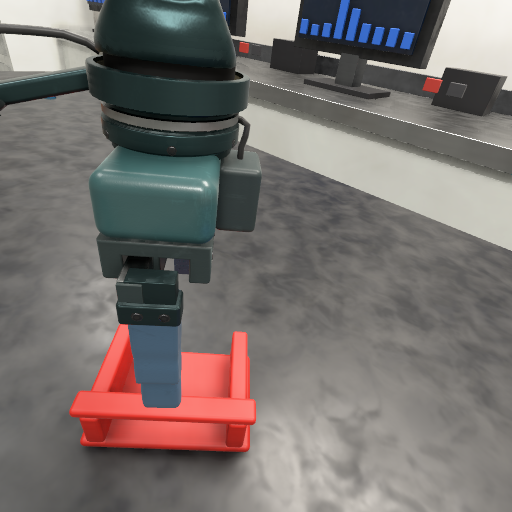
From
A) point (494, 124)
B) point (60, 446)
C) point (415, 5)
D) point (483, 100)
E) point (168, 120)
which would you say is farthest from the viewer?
point (483, 100)

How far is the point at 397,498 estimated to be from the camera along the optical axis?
0.248m

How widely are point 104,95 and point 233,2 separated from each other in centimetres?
178.8

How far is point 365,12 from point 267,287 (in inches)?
47.99

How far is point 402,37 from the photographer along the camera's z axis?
1115 millimetres

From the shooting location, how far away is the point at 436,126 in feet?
3.304

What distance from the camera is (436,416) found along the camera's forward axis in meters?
0.307

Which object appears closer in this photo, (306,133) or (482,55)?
(306,133)

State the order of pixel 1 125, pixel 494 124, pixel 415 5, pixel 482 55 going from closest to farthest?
pixel 1 125, pixel 415 5, pixel 494 124, pixel 482 55

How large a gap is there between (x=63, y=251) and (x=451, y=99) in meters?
1.519

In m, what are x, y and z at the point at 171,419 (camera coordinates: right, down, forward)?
(-0.059, 0.115, 0.231)

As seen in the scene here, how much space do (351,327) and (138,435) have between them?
0.250 meters

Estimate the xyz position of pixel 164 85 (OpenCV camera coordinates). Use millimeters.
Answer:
(-33, -62, 119)

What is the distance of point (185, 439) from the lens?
0.256 metres

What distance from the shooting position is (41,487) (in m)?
0.227

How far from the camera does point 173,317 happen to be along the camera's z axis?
137mm

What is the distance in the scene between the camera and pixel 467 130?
101.5 cm

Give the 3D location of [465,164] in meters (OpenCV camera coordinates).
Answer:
(0.623, -0.272, 0.978)

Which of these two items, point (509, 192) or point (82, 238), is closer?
point (82, 238)

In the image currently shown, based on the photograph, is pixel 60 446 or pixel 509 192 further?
pixel 509 192

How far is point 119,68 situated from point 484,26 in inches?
74.67

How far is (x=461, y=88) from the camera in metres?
1.075

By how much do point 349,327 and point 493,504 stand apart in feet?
0.613
